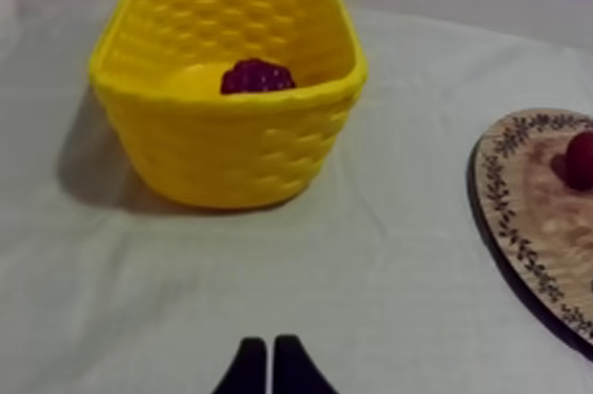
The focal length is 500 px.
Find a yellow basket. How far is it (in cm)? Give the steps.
Pixel: (212, 156)
Edge pixels: (97, 98), (358, 98)
Apparent size = 358 - 97 = 261 px
Actual size ≈ 17.1 cm
Depth = focal length × actual size / apparent size = 500 × 17.1 / 261 = 32.8 cm
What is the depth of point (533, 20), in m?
0.605
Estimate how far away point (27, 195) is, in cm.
39.7
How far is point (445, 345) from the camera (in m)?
0.308
